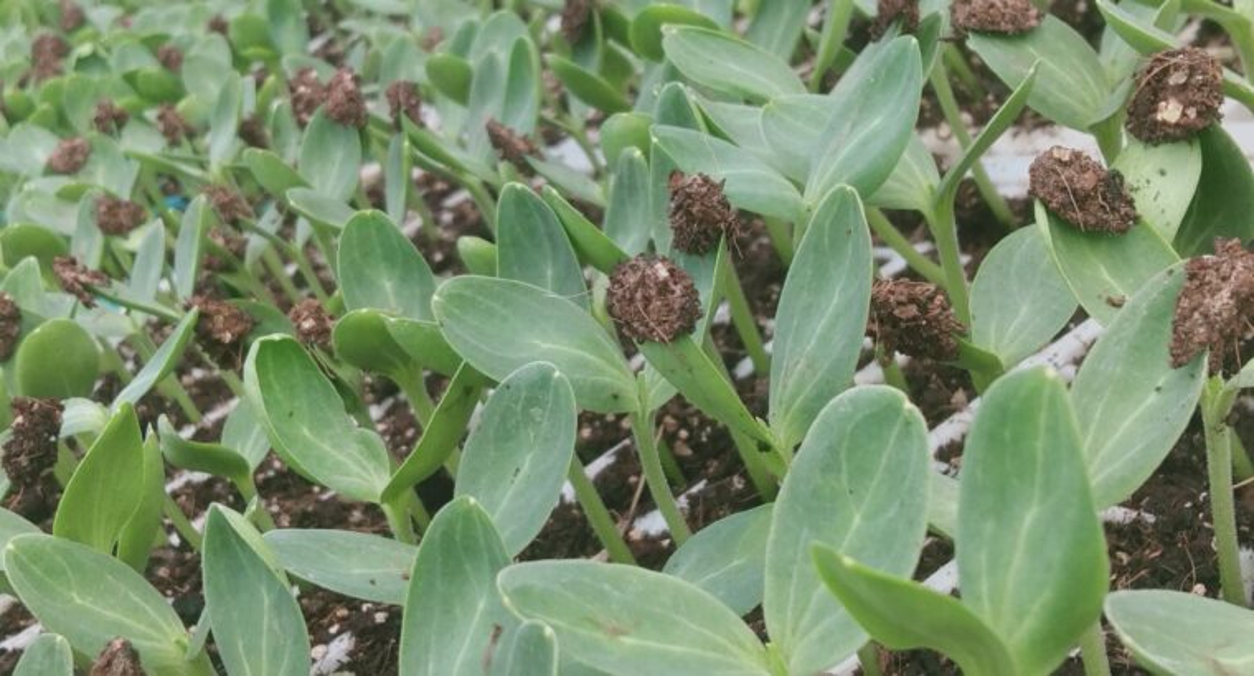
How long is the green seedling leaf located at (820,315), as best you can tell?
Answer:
3.6 cm
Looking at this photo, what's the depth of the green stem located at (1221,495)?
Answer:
28.8 cm
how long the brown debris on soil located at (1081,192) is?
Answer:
1.7 cm
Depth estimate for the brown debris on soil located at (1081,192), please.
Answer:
28.9 cm
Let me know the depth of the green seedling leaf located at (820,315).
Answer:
28.5 cm
